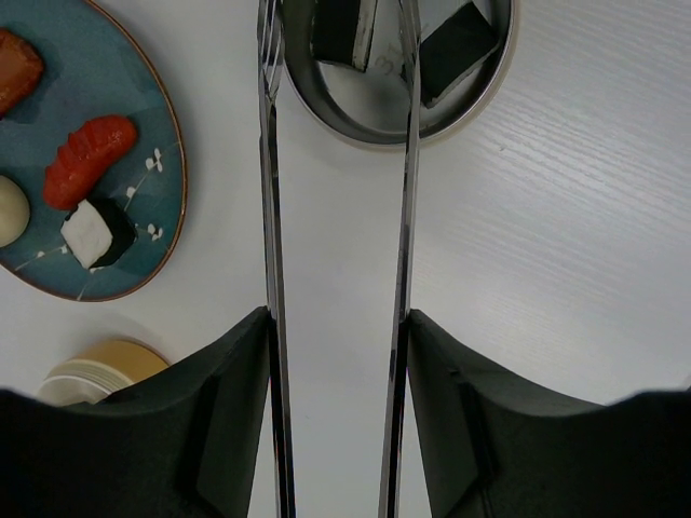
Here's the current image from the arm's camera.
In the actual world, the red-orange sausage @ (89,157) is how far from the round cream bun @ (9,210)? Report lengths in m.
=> About 0.090 m apart.
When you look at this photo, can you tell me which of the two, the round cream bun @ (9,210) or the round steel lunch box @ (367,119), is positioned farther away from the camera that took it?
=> The round cream bun is the more distant one.
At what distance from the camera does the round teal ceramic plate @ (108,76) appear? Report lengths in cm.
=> Approximately 27.4 cm.
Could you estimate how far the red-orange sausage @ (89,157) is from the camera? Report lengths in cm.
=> The red-orange sausage @ (89,157) sits about 27.5 cm away.
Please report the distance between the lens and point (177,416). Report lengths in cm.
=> 6.2 cm, roughly.
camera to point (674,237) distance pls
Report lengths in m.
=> Somewhere near 0.241 m.
